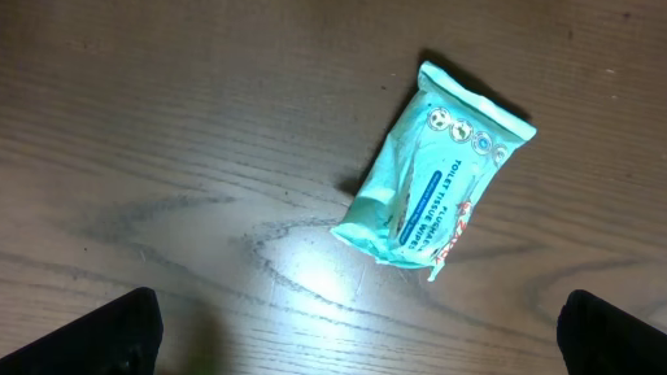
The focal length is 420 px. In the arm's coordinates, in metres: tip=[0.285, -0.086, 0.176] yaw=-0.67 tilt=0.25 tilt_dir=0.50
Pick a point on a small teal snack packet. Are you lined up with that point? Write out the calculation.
Small teal snack packet: pixel (456, 134)
Spot straight below the gripper: (329, 152)
Offset right in the image ~ 0.072 m
Offset up in the image ~ 0.017 m
Image right, in the arm's axes = (cos(yaw), sin(yaw)) = (cos(-0.67), sin(-0.67)) = (0.784, -0.621)
Image up, in the arm's axes = (-sin(yaw), cos(yaw)) = (0.621, 0.784)
Move = offset right * image right + offset up * image up = 0.072 * (0.784, -0.621) + 0.017 * (0.621, 0.784) = (0.067, -0.031) m
New position = tip + move = (0.285, -0.086) + (0.067, -0.031) = (0.352, -0.117) m
Length of the move = sqrt(0.067**2 + (-0.031)**2) = 0.074 m
Lined up (within 0.02 m)? 0.074 >= 0.02, so no
